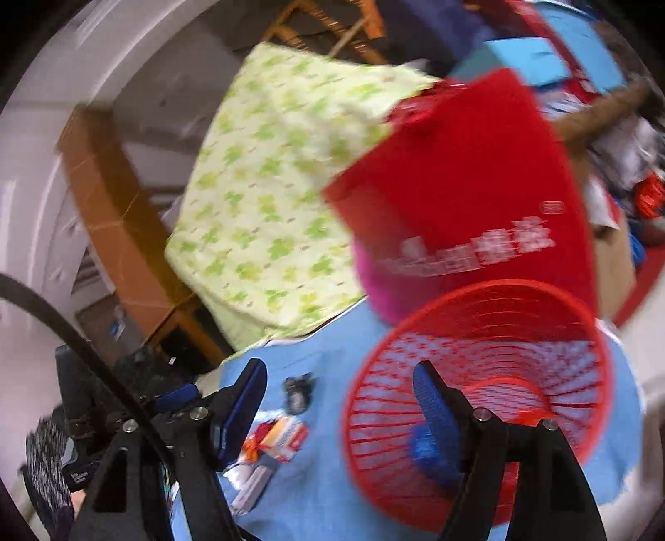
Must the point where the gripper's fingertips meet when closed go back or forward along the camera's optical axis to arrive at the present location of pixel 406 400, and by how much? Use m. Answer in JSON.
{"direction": "forward", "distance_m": 0.138}

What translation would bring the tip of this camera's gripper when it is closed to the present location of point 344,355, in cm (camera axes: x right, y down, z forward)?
(1.9, 11.3, 48.2)

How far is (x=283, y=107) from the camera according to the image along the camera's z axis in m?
0.810

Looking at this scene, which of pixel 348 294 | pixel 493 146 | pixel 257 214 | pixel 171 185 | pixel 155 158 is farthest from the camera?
pixel 171 185

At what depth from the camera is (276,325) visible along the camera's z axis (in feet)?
3.497

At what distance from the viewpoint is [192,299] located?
3.951 ft

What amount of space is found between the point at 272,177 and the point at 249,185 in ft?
0.385

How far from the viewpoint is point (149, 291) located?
1073 millimetres

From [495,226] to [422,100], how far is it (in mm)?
298

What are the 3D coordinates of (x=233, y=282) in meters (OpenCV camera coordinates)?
(-0.495, -0.054, 1.156)

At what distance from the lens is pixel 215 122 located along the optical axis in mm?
1007

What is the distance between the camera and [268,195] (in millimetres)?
1080

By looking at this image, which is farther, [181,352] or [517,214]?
[181,352]

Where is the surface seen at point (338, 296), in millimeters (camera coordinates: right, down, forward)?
(7, 13, 997)

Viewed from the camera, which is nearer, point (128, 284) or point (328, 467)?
point (328, 467)

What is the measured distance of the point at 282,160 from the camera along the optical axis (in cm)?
102.7

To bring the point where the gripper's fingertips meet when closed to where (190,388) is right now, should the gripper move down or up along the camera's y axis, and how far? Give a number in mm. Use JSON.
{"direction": "down", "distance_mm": 70}

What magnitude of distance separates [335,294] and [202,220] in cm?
80.6

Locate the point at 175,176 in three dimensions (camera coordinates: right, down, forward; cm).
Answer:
(-241.0, -174.9, 297.2)

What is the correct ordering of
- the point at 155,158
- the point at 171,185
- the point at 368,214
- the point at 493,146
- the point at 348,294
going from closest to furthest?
the point at 493,146, the point at 368,214, the point at 348,294, the point at 155,158, the point at 171,185

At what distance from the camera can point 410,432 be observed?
23.5 cm

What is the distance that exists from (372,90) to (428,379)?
28.20 inches

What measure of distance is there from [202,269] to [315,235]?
24.05 inches

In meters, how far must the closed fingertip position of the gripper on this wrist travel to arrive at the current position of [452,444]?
0.073

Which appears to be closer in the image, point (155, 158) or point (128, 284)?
point (128, 284)

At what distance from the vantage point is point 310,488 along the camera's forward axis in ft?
0.988

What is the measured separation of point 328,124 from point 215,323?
1.127 m
